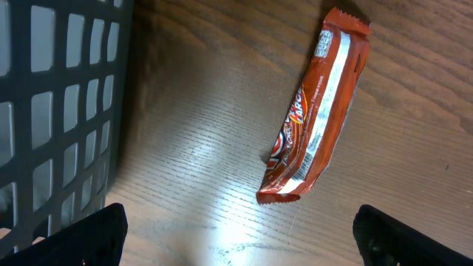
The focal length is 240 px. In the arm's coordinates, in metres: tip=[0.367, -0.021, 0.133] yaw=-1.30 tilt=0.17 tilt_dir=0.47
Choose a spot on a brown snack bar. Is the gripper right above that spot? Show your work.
Brown snack bar: at (301, 154)
Where the gripper would land: (242, 125)
Offset right in the picture ~ 0.051 m
Offset up in the picture ~ -0.017 m
Picture right, in the arm's axes = (cos(yaw), sin(yaw)) = (cos(-1.30), sin(-1.30)) = (0.267, -0.964)
Picture up, in the arm's axes = (-sin(yaw), cos(yaw)) = (0.964, 0.267)
Move = offset right * picture right + offset up * picture up = 0.051 * (0.267, -0.964) + (-0.017) * (0.964, 0.267) = (-0.003, -0.054) m
Goal = tip + move = (0.367, -0.021) + (-0.003, -0.054) = (0.364, -0.075) m
Distance to move = sqrt((-0.003)**2 + (-0.054)**2) = 0.054 m
Lined up (within 0.02 m)? 0.054 >= 0.02, so no
